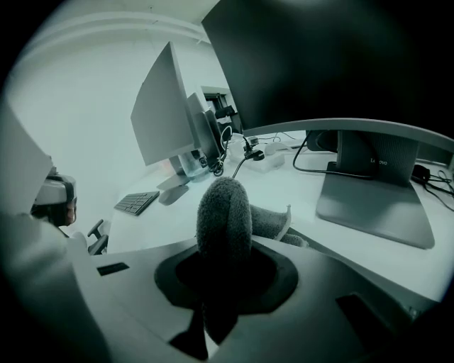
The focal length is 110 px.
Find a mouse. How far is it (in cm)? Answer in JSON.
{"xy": [172, 194], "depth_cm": 31.1}
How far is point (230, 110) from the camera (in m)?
1.581
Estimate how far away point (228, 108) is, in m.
1.579
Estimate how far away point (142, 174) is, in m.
1.061
